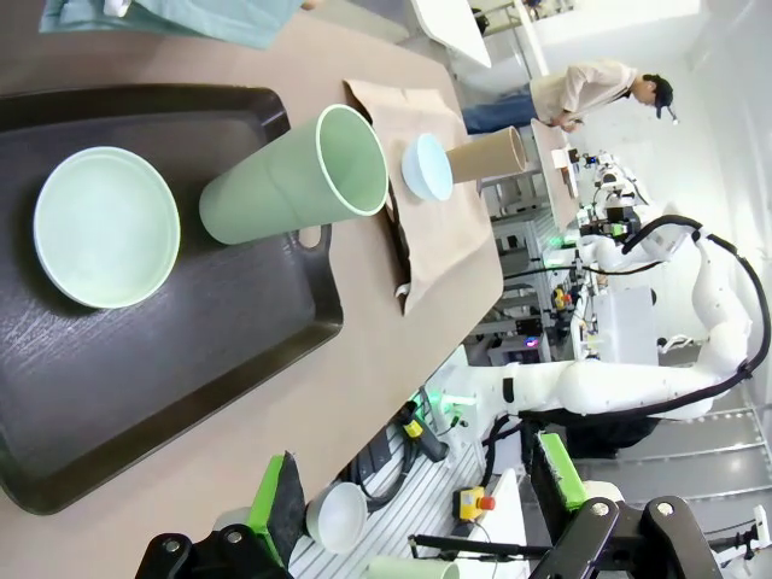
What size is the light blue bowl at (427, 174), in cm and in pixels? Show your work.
Physical size: about 10.3 cm
Opposite edges: (418, 138), (434, 200)
Size in pixels = sqrt((434 - 418)^2 + (200 - 138)^2) = 64 px
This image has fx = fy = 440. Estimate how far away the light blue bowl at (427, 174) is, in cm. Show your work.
Distance = focal length * physical size / size in pixels = 440 * 10.3 / 64 = 70.8 cm
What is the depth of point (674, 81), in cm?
340.1
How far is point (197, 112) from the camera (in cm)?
37.9
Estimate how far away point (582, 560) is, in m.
0.071
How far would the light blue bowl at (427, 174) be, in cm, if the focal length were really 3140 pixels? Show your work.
Distance = focal length * physical size / size in pixels = 3140 * 10.3 / 64 = 505.3 cm
